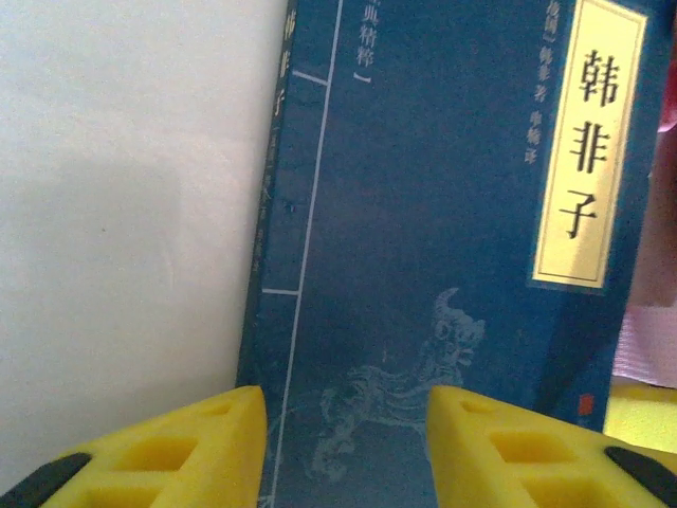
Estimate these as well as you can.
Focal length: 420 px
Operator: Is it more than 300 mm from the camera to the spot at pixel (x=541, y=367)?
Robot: no
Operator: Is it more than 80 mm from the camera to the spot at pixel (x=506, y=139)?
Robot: yes
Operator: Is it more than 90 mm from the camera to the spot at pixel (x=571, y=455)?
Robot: no
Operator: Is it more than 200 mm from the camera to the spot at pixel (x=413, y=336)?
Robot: no
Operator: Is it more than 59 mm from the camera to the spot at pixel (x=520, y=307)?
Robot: yes
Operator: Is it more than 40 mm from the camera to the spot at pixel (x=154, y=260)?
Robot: yes
